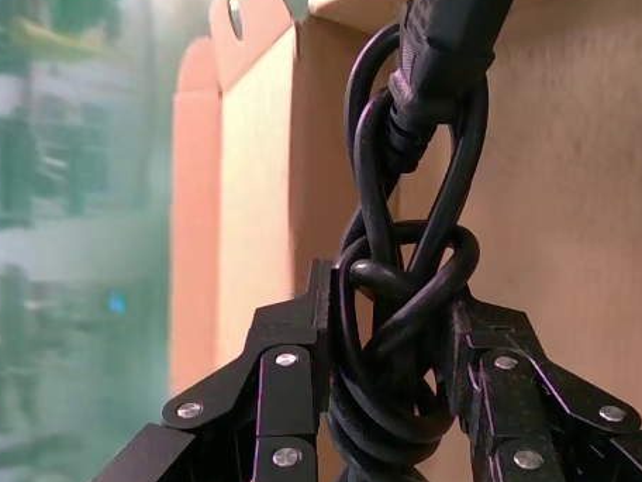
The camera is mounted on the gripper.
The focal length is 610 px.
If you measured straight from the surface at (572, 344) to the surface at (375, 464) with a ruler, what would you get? It comes to 0.092 m.
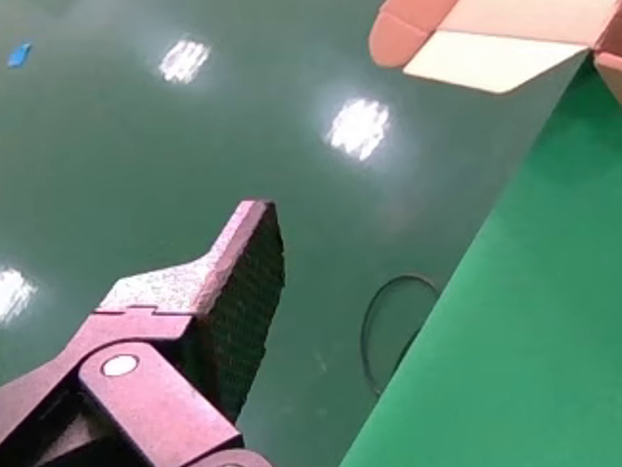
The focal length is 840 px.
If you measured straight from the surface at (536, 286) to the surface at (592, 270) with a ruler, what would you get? It comes to 0.032 m.
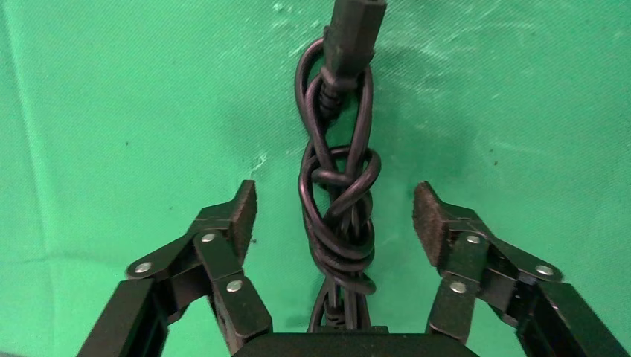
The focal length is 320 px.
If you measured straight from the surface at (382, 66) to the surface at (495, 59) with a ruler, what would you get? It comes to 0.055 m.
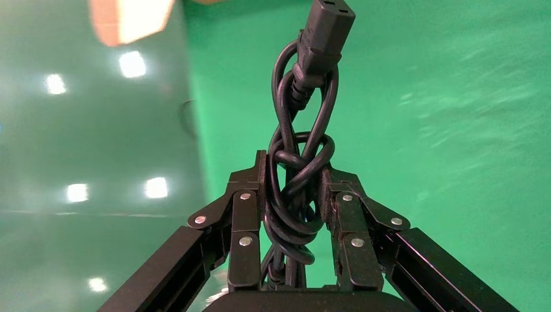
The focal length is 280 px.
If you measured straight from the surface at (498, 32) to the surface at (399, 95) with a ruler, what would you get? It comes to 0.108 m.
